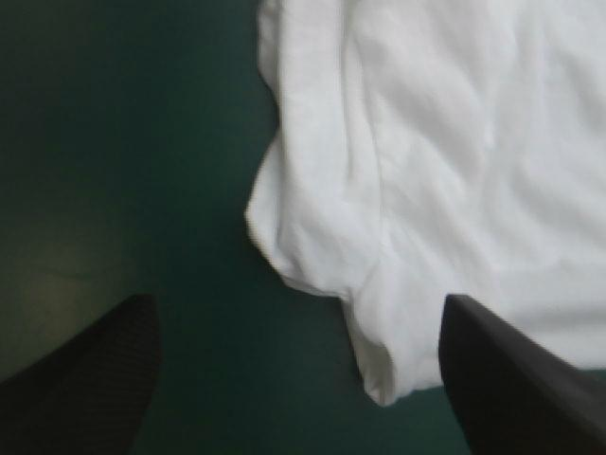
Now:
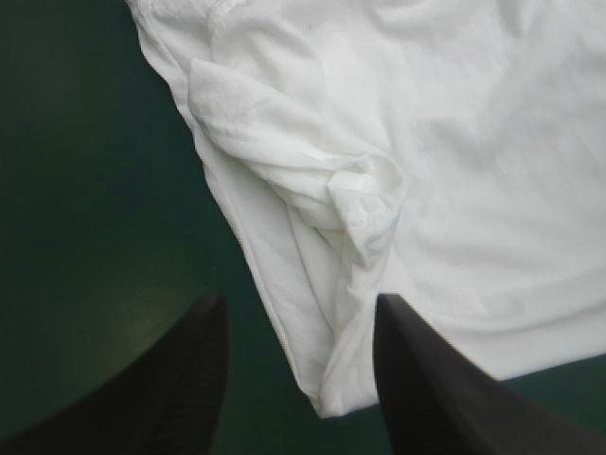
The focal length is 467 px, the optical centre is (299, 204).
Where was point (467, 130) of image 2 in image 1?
[599, 82]
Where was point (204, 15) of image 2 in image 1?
out of view
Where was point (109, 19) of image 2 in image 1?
out of view
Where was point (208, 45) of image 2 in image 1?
out of view
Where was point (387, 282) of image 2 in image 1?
[471, 219]
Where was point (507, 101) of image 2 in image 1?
out of view
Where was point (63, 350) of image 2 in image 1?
[63, 186]
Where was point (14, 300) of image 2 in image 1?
[17, 107]
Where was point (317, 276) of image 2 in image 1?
[396, 189]
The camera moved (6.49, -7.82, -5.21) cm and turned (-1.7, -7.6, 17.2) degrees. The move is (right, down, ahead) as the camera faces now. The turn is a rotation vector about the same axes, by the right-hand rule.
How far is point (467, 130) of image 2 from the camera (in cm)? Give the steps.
In image 1: (599, 82)
Lens distortion: small
Corrected for the turn = (599, 82) rotated by (1.7, 7.6, -17.2) degrees = (639, -48)
Parallax in y = -48 - 130 = -178 px
Pixels from centre = -48 - 204 = -252 px
Depth = (focal length * move down - pixels from centre * move ahead) / parallax = (467 * (-7.82) - (-252) * (-5.21)) / (-178) = (-3651.94 - 1312.92) / (-178) = -4964.86 / (-178) = 27.9 cm
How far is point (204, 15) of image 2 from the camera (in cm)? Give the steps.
In image 1: out of view, so can't triangulate
Depth by eye: about 29.5 cm
